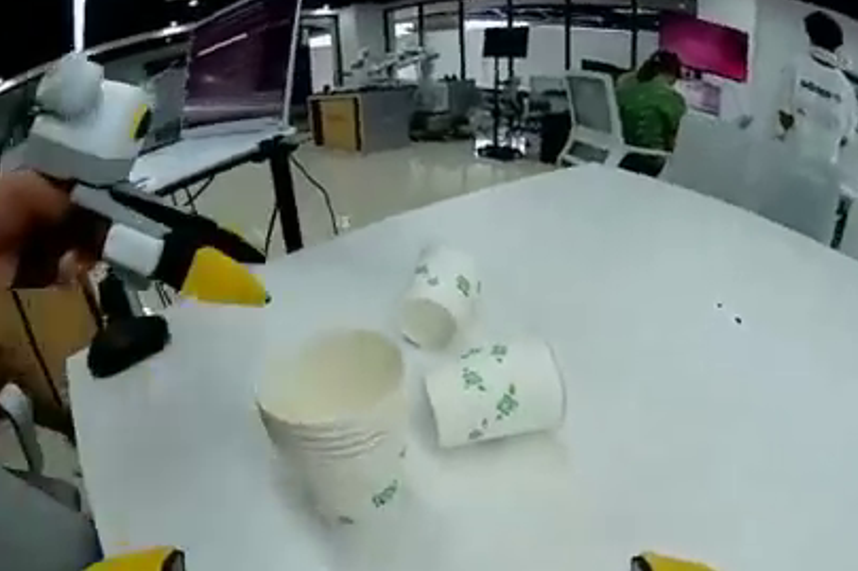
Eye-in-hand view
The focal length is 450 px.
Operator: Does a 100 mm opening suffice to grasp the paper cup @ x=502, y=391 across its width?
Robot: Yes.
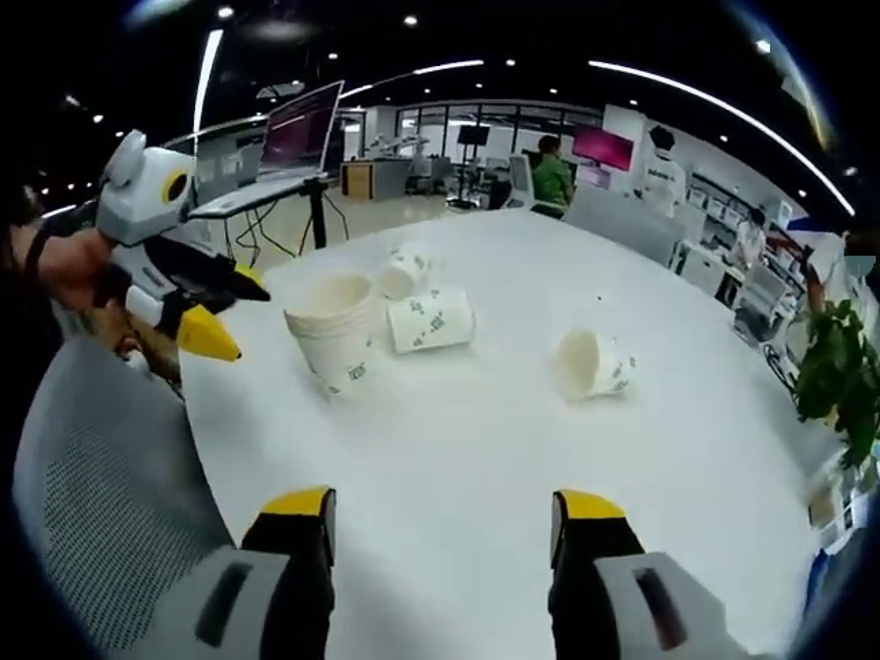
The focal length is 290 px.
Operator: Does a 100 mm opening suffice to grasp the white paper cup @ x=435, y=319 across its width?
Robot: Yes.
